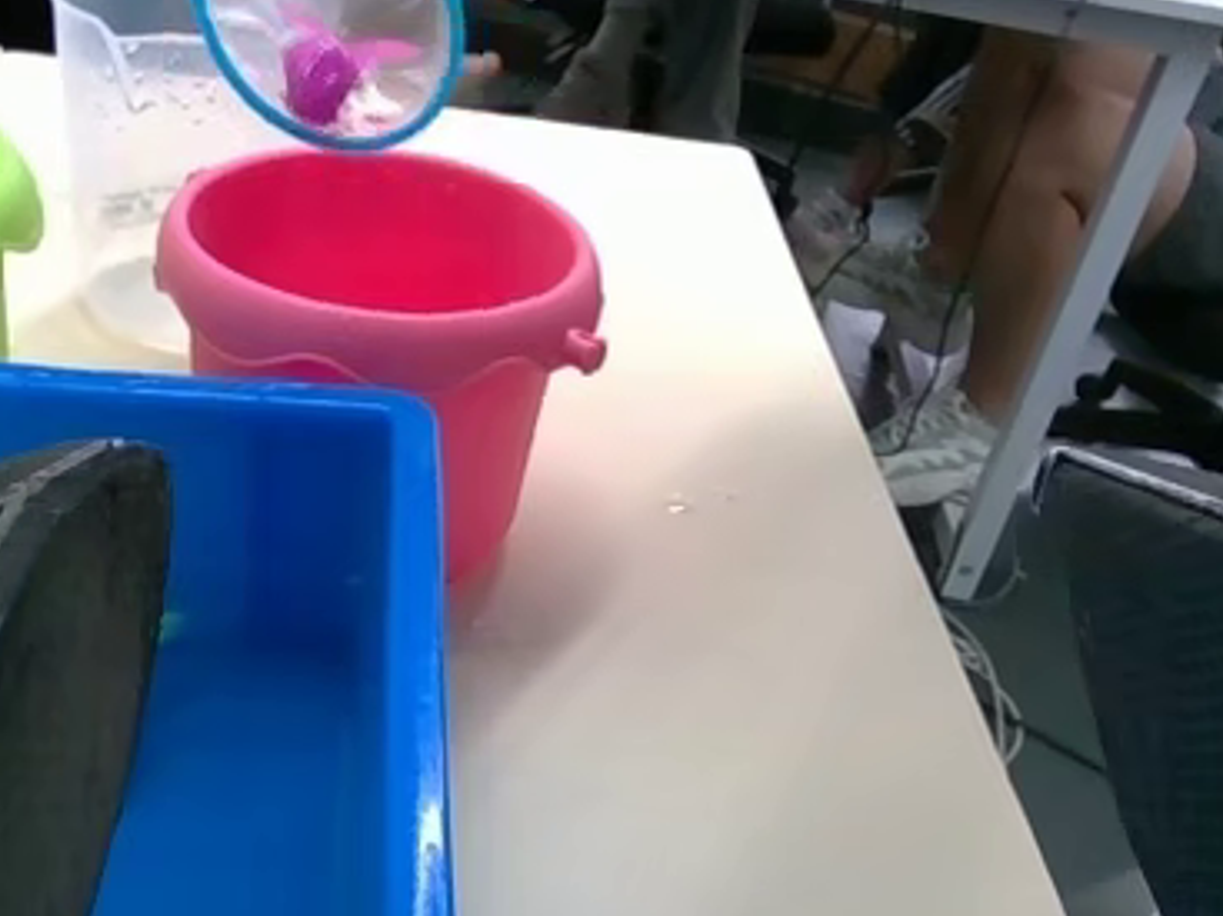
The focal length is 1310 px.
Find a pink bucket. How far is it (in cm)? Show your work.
Position in the image: (421, 274)
Edge pixels: (227, 166), (534, 417)
Size in the image = sqrt((534 - 227)^2 + (417 - 166)^2) = 397 px
Actual size: about 11.1 cm
Depth = focal length * actual size / size in the image = 1310 * 11.1 / 397 = 36.6 cm
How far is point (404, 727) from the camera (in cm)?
22.3
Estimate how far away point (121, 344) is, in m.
0.458
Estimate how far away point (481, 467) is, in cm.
33.7
